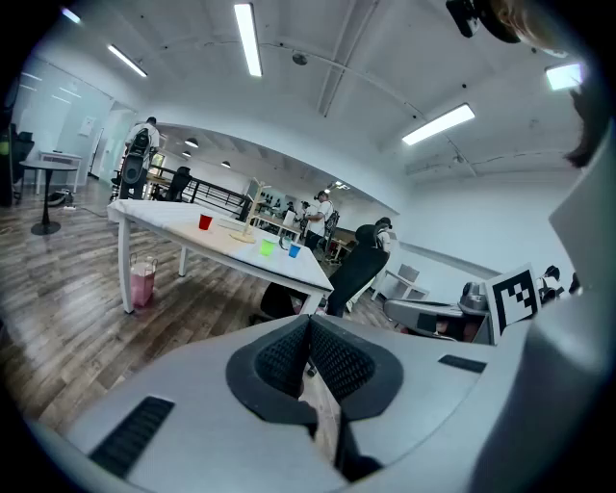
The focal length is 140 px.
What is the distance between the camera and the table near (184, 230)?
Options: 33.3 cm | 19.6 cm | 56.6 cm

56.6 cm

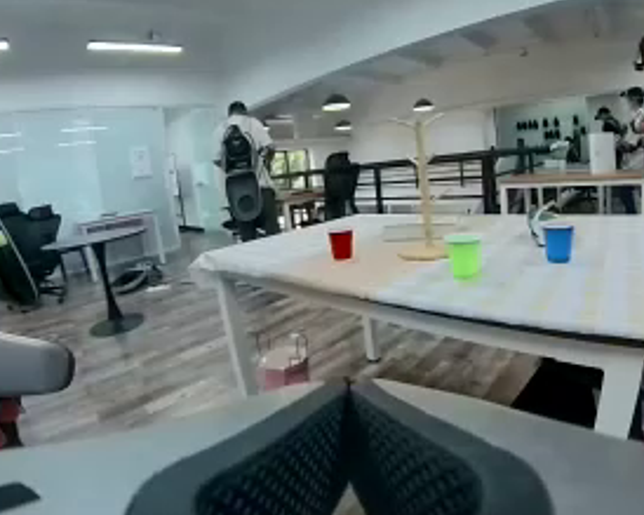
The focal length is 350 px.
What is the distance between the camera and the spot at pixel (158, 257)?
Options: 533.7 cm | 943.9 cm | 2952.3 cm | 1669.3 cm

533.7 cm

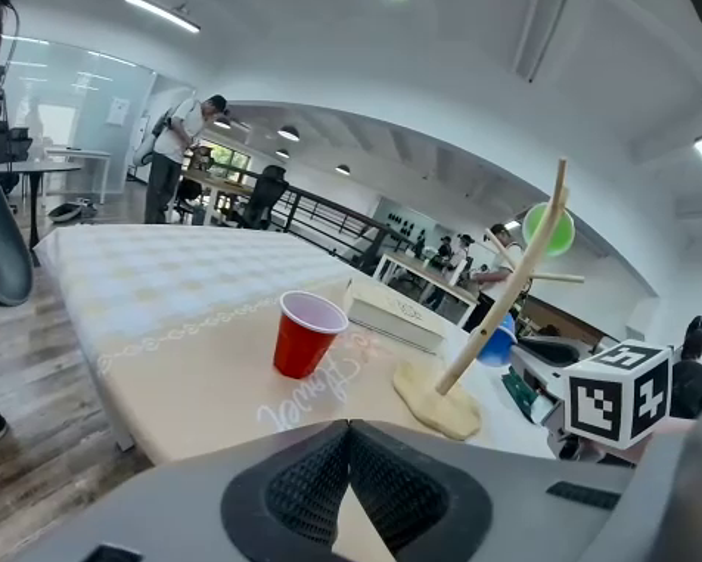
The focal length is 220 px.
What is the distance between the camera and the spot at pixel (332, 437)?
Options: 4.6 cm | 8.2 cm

8.2 cm

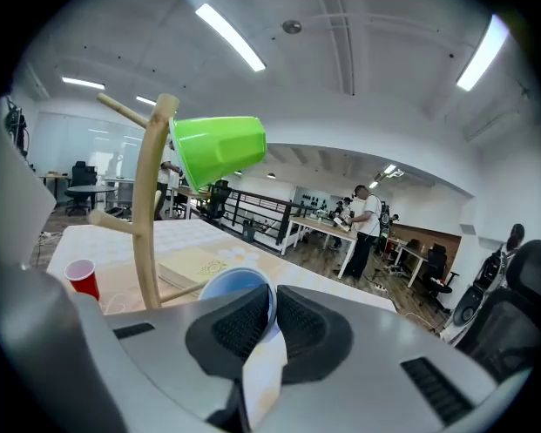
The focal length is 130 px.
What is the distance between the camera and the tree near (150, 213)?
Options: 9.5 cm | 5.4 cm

9.5 cm

